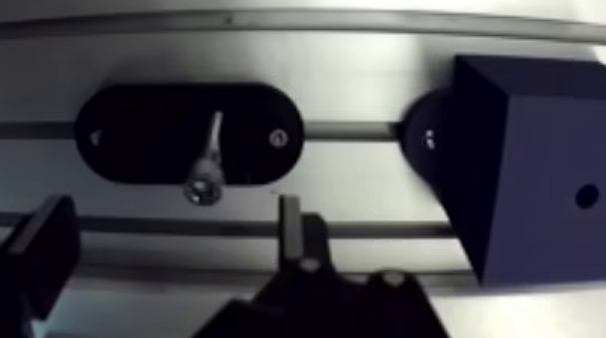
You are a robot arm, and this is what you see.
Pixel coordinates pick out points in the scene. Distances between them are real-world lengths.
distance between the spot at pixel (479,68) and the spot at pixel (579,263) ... 8.6 centimetres
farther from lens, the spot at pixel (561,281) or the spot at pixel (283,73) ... the spot at pixel (283,73)
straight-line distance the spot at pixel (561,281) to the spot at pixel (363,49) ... 12.8 centimetres
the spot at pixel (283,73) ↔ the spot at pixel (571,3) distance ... 13.6 centimetres
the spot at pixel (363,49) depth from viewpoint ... 24.6 centimetres
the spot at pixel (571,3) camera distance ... 23.6 centimetres
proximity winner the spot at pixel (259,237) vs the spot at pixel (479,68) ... the spot at pixel (479,68)
